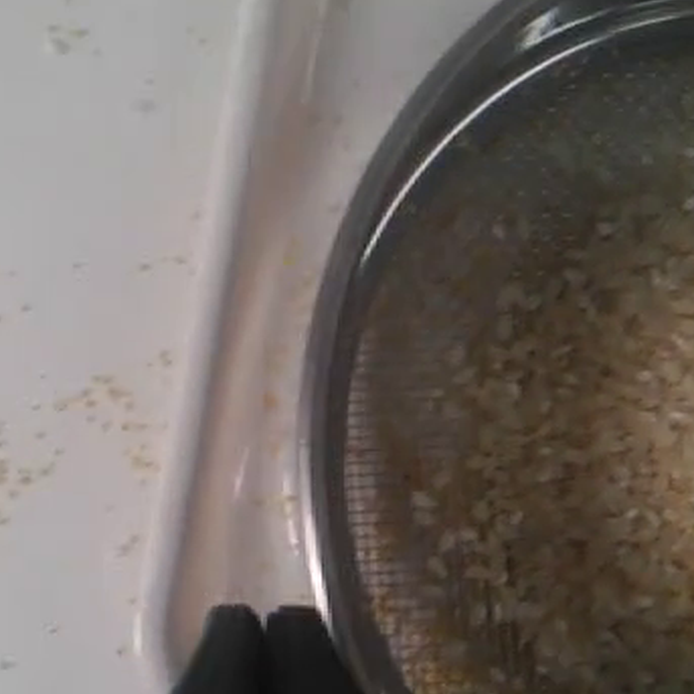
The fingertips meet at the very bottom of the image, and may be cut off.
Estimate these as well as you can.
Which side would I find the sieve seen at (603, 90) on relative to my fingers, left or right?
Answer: Right
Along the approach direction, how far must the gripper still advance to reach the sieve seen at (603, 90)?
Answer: Around 127 mm
